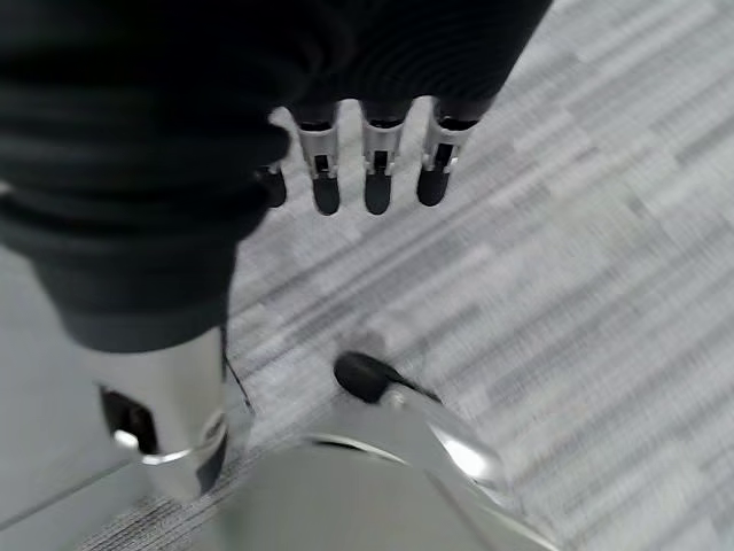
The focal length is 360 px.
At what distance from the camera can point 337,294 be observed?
61.0 centimetres

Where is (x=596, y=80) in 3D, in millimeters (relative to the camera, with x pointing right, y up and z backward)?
(443, 378, -646)

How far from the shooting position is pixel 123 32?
0.038 m

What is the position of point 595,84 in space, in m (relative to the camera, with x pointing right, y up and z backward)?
(0.440, 0.371, -0.645)

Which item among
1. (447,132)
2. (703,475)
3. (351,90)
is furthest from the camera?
(703,475)

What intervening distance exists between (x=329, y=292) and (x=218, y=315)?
545 mm

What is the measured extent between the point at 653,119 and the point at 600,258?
0.273 m

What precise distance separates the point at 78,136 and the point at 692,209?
0.842 meters

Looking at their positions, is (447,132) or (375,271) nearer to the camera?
(447,132)

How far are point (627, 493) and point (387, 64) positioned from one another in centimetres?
72.8

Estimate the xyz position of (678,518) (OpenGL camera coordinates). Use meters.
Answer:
(0.504, -0.344, -0.544)

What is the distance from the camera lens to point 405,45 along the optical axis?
0.069 meters

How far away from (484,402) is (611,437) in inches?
7.89

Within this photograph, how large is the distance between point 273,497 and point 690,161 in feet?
2.719

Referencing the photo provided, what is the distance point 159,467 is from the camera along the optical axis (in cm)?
7.4

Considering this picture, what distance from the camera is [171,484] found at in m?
0.078

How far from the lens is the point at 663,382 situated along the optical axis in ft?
1.876

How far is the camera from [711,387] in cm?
56.7

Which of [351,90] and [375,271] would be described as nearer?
[351,90]

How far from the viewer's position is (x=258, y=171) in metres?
0.069

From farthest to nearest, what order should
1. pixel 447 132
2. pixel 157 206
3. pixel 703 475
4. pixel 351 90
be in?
pixel 703 475 > pixel 447 132 > pixel 351 90 > pixel 157 206

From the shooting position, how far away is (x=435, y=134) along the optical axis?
142 millimetres
